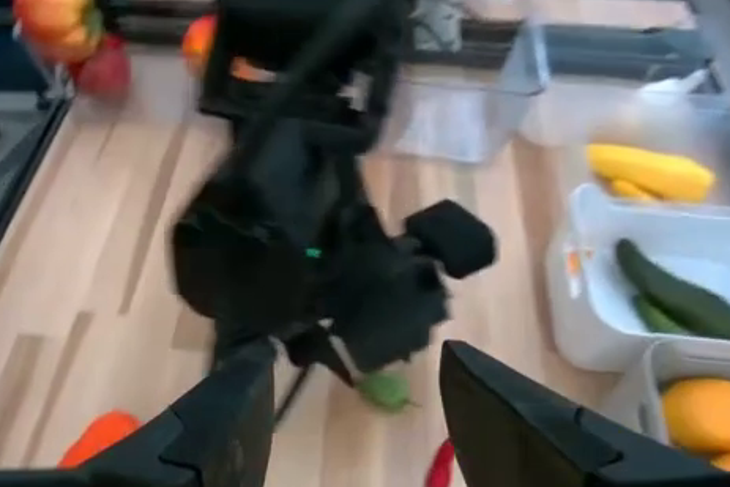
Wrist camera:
> Imagine looking back at the camera from the far side of the scene. Would the small red chili at (440, 472) be on your left or right compared to the cucumber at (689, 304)?
right
> Would the cucumber be in the half of this photo touching the neighbouring image if the neighbour went on the right?
yes
> Would a leftward sideways sweep of the gripper, in the camera's view, be the direction that could clip the small red chili at (440, 472)?
no
